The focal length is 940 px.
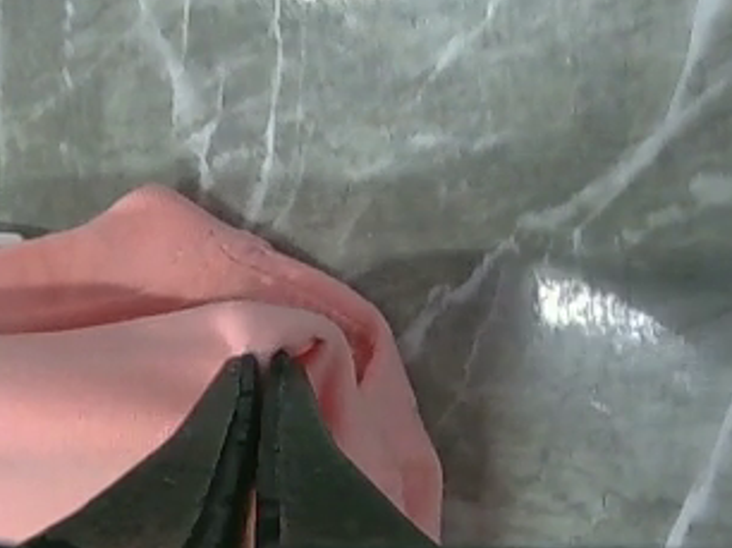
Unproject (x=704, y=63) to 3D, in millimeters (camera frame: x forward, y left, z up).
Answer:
(144, -51, 32)

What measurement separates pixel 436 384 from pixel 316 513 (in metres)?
0.106

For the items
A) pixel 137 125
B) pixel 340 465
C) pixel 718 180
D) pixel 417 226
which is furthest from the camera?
pixel 137 125

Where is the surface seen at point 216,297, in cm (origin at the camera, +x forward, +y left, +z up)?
(20.3, 3.3, -0.5)

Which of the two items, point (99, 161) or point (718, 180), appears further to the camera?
point (99, 161)

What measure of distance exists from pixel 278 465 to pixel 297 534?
1.8 cm

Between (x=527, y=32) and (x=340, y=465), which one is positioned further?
(x=527, y=32)

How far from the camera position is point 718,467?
0.164 m

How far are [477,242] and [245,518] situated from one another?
9.3 centimetres

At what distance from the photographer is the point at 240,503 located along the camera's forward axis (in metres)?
0.093

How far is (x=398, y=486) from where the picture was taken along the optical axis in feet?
0.615

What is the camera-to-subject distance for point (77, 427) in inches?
7.56

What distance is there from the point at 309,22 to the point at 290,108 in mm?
18

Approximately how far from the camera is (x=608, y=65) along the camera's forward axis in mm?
152

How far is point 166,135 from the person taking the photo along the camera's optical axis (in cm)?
20.7

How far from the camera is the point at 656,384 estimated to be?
165mm

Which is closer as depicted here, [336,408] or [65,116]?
[336,408]

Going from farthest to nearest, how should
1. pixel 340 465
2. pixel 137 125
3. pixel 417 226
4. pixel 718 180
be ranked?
pixel 137 125 > pixel 417 226 > pixel 718 180 > pixel 340 465

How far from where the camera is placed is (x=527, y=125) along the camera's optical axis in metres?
0.162

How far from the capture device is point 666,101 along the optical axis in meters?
0.149

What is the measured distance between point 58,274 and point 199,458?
0.143 metres

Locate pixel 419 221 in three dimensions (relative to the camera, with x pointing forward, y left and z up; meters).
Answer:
(0.180, -0.010, 0.010)

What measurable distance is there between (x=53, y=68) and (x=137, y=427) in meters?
0.091
